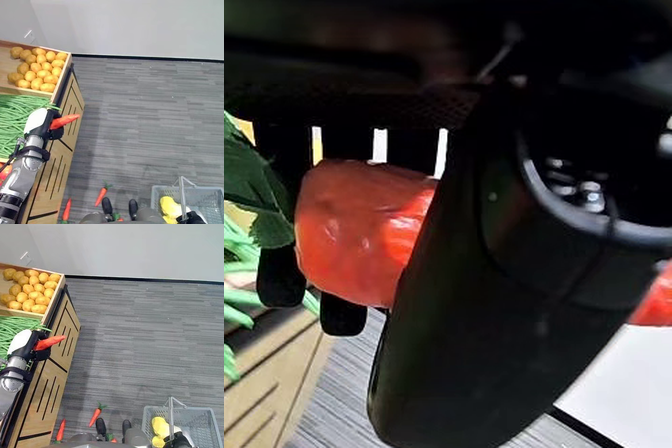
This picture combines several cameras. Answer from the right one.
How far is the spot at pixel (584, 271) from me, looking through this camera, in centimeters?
5.5 cm
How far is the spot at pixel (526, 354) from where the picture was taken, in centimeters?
6.4 cm
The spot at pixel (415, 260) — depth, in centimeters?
6.9 cm
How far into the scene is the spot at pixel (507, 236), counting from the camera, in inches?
2.1 in
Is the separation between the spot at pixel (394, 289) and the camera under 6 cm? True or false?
false
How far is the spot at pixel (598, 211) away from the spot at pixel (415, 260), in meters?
0.029 m
